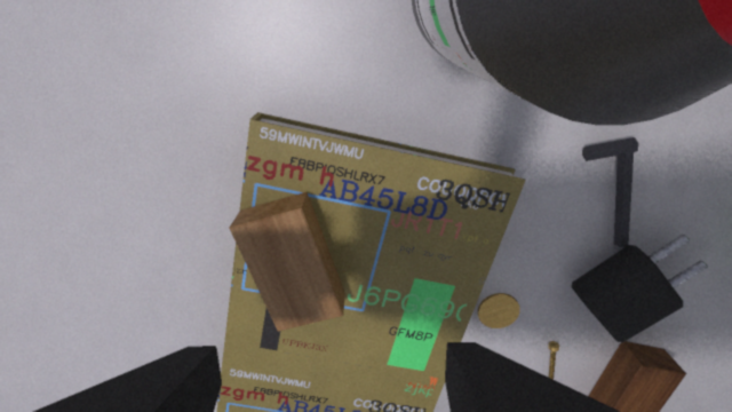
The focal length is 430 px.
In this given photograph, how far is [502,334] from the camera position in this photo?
0.763 ft

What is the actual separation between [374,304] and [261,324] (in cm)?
5.7

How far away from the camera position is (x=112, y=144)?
0.189 meters

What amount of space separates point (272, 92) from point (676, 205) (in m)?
0.193

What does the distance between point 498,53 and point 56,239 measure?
224 millimetres

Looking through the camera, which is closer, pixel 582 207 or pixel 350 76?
pixel 350 76

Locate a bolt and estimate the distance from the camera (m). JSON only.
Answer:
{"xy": [553, 357], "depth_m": 0.234}

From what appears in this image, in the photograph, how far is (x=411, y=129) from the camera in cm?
18.7

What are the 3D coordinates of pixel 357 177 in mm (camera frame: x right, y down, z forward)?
(-4, -12, 180)

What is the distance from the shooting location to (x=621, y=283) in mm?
197

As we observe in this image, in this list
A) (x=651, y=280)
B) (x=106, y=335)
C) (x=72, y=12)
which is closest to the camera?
(x=72, y=12)

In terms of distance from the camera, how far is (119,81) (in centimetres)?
17.8

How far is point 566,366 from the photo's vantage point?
24.2 cm

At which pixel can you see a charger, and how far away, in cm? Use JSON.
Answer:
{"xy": [634, 290], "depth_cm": 19.7}

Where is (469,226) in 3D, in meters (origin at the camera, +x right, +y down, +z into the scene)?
(0.046, 0.009, 0.190)

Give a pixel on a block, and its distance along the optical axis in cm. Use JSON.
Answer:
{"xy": [289, 261], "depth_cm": 17.6}

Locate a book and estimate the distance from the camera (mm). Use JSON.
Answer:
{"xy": [384, 260], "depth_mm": 197}

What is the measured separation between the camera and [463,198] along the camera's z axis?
0.184 meters

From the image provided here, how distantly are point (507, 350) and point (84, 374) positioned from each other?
0.789 feet

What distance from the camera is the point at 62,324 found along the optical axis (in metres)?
0.229

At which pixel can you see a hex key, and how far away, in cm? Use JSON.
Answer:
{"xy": [622, 181], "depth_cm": 19.0}

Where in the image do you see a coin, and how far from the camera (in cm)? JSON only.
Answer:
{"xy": [499, 310], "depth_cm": 22.3}

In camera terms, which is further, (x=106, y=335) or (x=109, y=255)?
(x=106, y=335)
